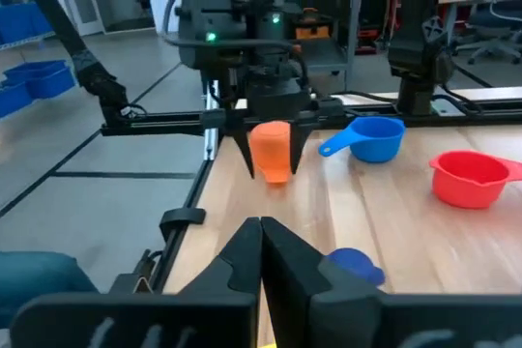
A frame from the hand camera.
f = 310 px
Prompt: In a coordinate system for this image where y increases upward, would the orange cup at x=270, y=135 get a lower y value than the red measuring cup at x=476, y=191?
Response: no

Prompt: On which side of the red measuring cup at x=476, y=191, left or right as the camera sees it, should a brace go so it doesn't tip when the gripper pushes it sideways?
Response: right

